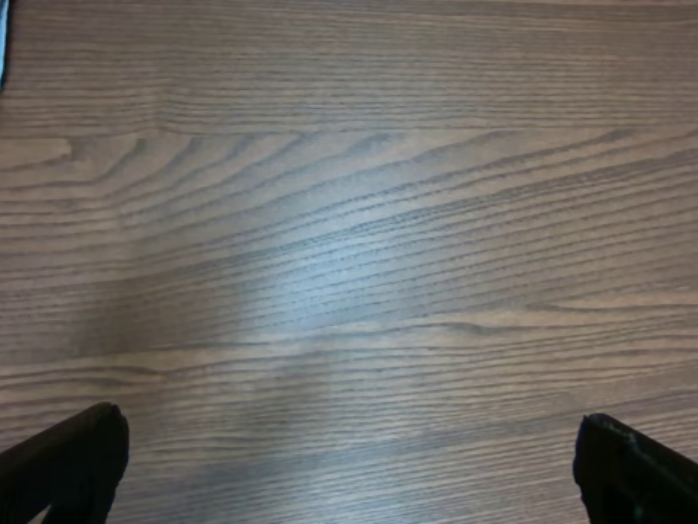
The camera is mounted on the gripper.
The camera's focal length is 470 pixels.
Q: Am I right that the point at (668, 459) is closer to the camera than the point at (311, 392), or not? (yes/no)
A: yes
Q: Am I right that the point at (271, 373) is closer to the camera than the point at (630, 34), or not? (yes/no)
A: yes
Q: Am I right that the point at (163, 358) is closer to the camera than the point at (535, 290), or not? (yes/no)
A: yes
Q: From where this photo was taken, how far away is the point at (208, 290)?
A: 274 mm
